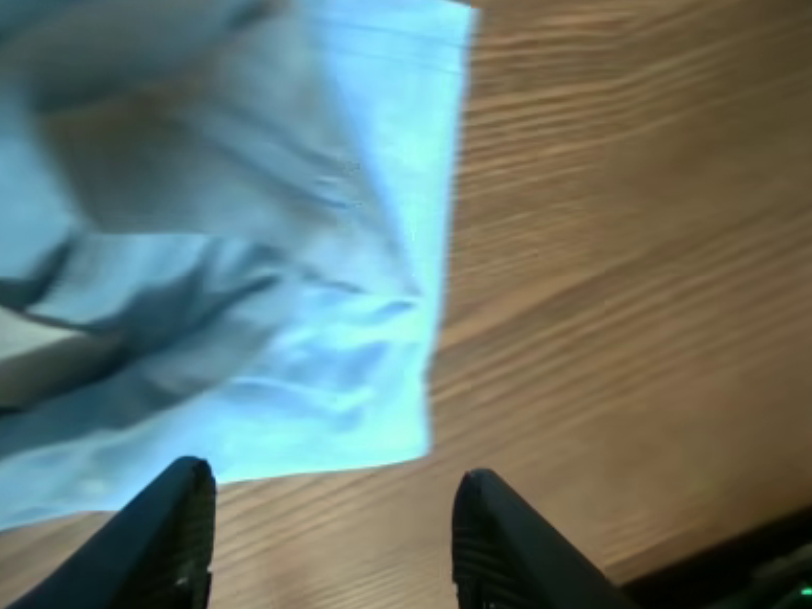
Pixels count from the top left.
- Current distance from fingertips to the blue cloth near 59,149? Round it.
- Estimated at 13 cm.
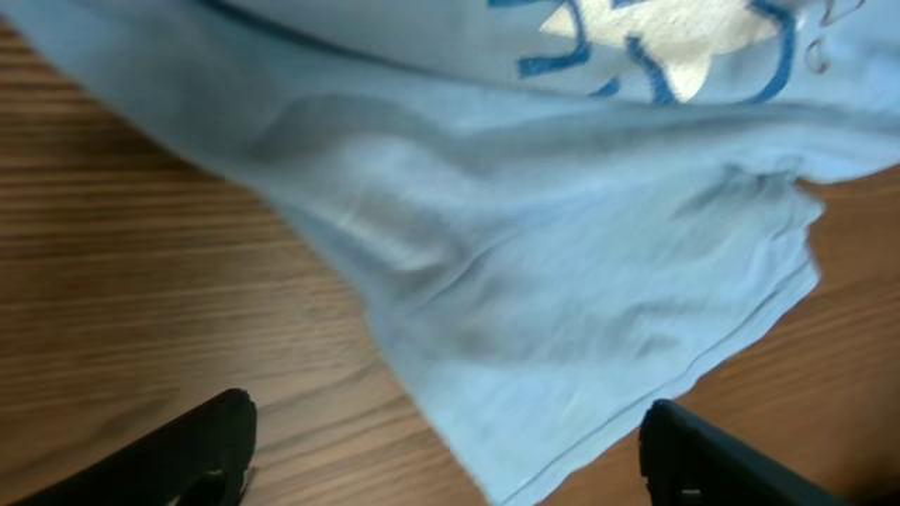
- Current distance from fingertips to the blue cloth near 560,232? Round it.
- Estimated at 10 cm.
